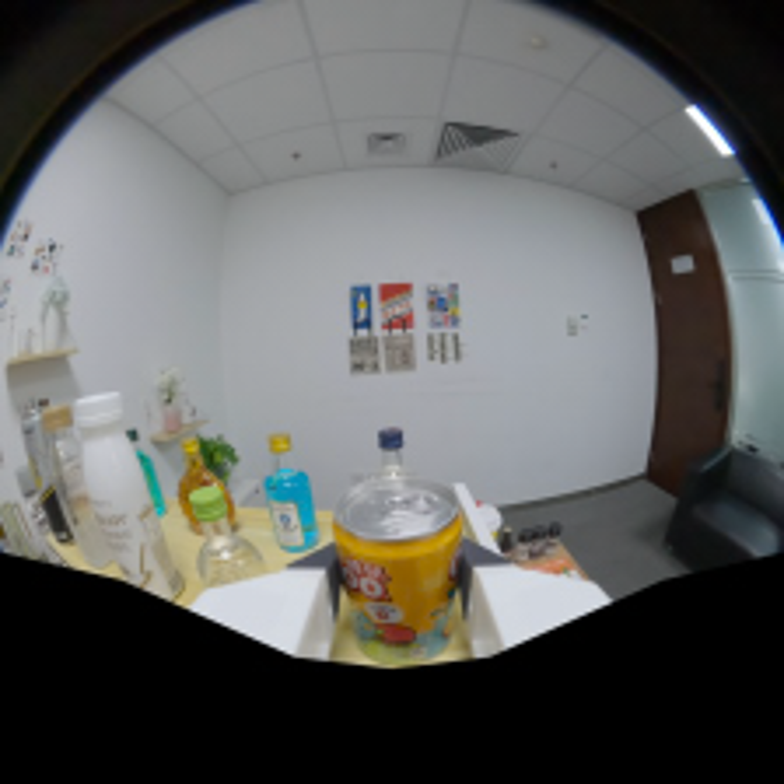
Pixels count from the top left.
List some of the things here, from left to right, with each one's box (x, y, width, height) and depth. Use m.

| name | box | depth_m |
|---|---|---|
| green bottle | [126, 430, 42, 88] | 0.246 |
| clear bottle green cap | [189, 486, 39, 36] | 0.116 |
| green potted plant | [196, 434, 42, 49] | 1.274 |
| blue liquor bottle | [266, 434, 52, 119] | 0.213 |
| colorful poster | [350, 284, 21, 52] | 1.852 |
| colorful poster | [378, 284, 35, 48] | 1.859 |
| colorful poster | [427, 284, 35, 45] | 1.863 |

